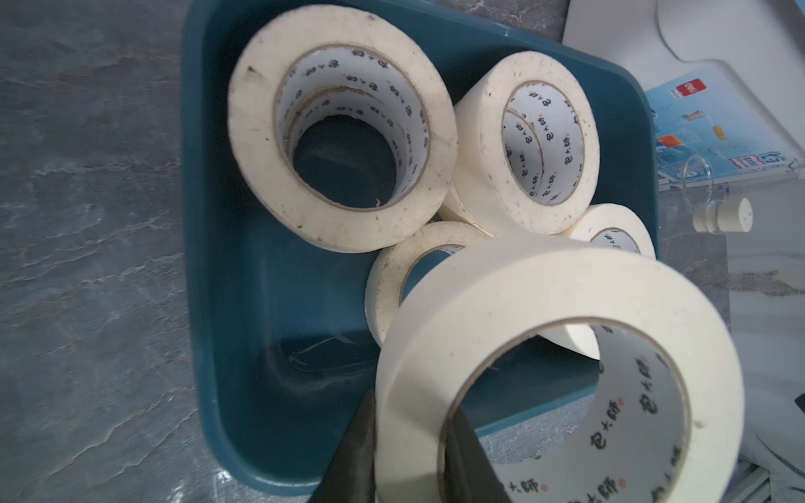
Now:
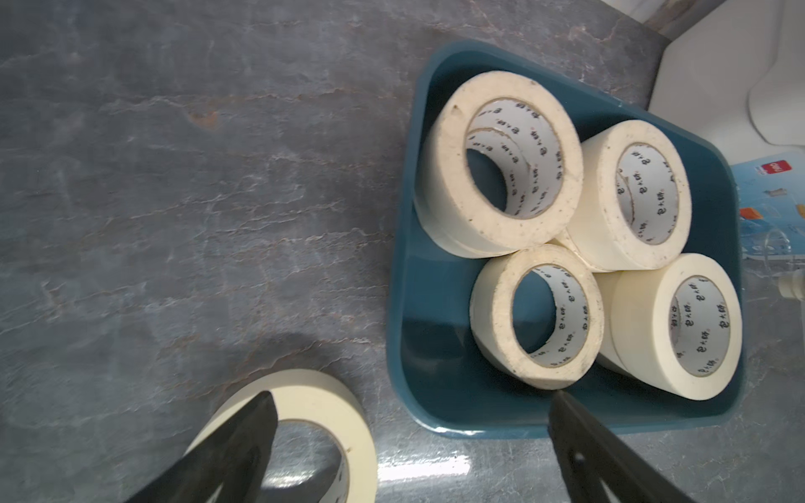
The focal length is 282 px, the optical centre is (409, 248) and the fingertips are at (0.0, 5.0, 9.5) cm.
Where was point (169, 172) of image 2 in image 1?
out of view
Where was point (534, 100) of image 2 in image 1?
[376, 43]
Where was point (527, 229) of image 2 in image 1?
[386, 222]
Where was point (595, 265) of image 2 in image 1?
[500, 235]
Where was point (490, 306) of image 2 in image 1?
[375, 310]
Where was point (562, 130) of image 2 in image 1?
[422, 81]
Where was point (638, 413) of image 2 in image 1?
[555, 377]
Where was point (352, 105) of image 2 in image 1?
[153, 79]
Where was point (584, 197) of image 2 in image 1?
[463, 164]
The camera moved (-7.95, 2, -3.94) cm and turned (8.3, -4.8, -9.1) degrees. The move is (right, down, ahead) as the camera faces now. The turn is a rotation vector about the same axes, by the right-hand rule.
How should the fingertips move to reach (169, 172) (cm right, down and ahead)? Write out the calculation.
Same point in image 1: out of view, so can't triangulate
Depth ≈ 19.4 cm
Right of the camera ≈ -16.6 cm
Down from the camera ≈ -4.9 cm
From the fingertips = (right, down, depth) - fingertips = (-16.6, -4.9, 19.4) - (0.0, 5.0, 9.5) = (-16.6, -9.9, 9.9) cm
Is that point where the fingertips would close? no
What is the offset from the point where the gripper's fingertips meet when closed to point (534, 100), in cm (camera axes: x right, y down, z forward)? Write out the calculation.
Same point in image 1: (376, 43)
Lens distortion: small
With the camera's turn undone = (376, 43) rotated by (-8.3, 4.8, 9.1) degrees = (428, 99)
Disparity in x = 428 - 534 = -106 px
Pixels from centre = 428 - 409 = 19 px
Depth = (focal length * move right - pixels from centre * move ahead) / disparity = (282 * (-7.95) - 19 * (-3.94)) / (-106) = (-2241.9 - (-74.86)) / (-106) = -2167.04 / (-106) = 20.4 cm
Right of the camera ≈ 9.1 cm
Down from the camera ≈ -10.1 cm
From the fingertips = (right, down, depth) - fingertips = (9.1, -10.1, 20.4) - (0.0, 5.0, 9.5) = (9.1, -15.1, 10.9) cm
Is that point where the fingertips would close? no
